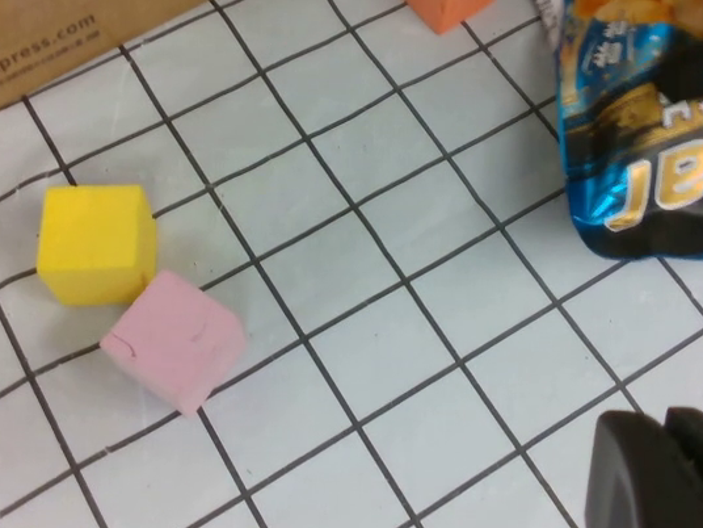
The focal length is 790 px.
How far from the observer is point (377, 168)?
0.344 meters

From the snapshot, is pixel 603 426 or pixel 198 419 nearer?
pixel 603 426

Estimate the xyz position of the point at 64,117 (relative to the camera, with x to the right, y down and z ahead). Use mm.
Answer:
(-125, -64, 348)

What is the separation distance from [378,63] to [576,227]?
0.399 ft

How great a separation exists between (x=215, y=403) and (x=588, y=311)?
0.153 m

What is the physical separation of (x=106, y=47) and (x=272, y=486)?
20.7 cm

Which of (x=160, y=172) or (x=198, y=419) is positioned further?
(x=160, y=172)

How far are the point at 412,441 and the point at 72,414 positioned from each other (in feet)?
0.421

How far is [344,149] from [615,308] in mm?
132

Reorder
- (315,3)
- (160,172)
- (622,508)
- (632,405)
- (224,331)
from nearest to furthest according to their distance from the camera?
1. (622,508)
2. (224,331)
3. (632,405)
4. (160,172)
5. (315,3)

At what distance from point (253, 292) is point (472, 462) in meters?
0.108

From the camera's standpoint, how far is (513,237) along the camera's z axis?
1.093ft

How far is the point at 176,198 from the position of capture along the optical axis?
336 millimetres

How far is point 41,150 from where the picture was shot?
0.341 m

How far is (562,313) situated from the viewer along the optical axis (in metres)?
0.321

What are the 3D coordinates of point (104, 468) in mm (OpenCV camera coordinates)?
(-91, 75, 292)

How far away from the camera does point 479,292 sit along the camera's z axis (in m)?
0.324

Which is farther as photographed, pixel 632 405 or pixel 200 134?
pixel 200 134

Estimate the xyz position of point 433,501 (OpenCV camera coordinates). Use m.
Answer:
(0.030, 0.087, 0.292)

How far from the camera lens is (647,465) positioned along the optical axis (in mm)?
93

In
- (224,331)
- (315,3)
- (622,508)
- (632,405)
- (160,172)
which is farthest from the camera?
(315,3)

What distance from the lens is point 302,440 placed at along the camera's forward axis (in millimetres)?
299

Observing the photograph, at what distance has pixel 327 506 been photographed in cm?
29.0
